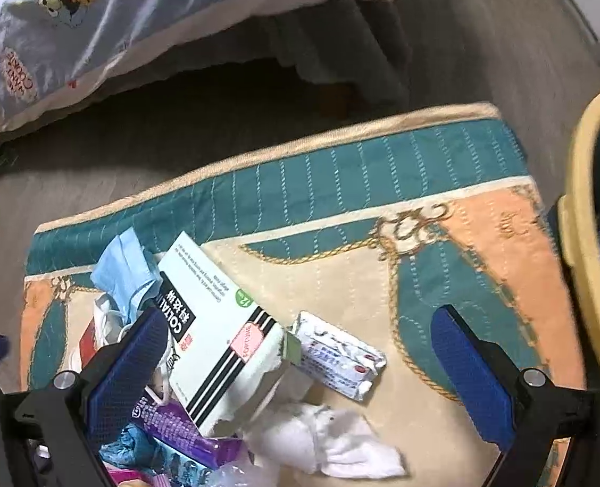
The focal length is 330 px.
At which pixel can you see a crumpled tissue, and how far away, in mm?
[335,443], 150 mm

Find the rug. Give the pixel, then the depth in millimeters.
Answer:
(409, 214), 194 millimeters

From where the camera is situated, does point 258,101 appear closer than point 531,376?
No

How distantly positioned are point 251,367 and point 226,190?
0.463 feet

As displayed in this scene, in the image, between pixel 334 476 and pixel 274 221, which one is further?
pixel 274 221

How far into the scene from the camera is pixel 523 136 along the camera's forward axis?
1.369ft

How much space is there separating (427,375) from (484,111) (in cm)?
18.5

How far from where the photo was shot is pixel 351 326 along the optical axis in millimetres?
186

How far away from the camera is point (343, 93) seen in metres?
0.494

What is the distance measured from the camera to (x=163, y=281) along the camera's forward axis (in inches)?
8.00

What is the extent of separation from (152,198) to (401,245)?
0.202m

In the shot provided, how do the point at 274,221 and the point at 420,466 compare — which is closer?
the point at 420,466

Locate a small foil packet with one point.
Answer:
(340, 360)

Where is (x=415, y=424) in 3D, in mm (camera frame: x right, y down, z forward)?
(64, 103, 155)

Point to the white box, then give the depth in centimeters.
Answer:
[217, 342], 15.5 centimeters

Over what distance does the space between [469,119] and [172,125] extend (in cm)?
61.3

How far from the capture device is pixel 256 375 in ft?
0.450

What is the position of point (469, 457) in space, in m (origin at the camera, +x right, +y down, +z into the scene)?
(0.095, 0.123, 0.137)

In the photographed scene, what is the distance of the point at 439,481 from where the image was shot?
0.138 meters

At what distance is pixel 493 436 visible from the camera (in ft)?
0.204

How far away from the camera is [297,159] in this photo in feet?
0.754
